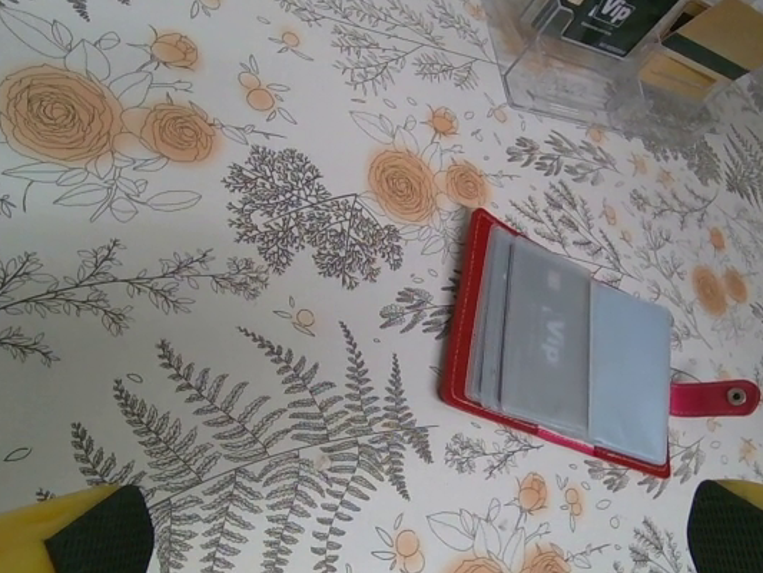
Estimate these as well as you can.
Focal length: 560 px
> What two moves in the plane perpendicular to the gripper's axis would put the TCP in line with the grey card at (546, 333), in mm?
Right by 69 mm, down by 66 mm.
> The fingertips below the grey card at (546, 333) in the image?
Yes.
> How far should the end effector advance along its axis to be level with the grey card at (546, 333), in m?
0.181 m.
